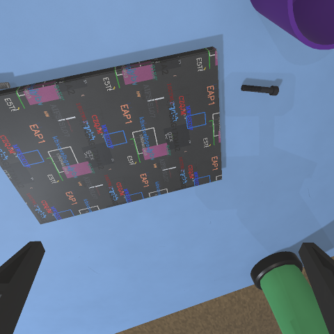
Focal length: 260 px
Question: Seen from the camera, which is farther off, the book @ 105,134 or the spot at 28,14?
Answer: the book @ 105,134

Question: What is the Euclidean distance between the spot at 28,14 and the book @ 105,134?
Answer: about 106 mm

Question: What depth does the camera see the spot at 119,250 at?
Answer: about 365 mm

Question: Does the bolt @ 261,89 sit beyond the 100 mm mark from the camera? Reply YES or NO.
Answer: YES

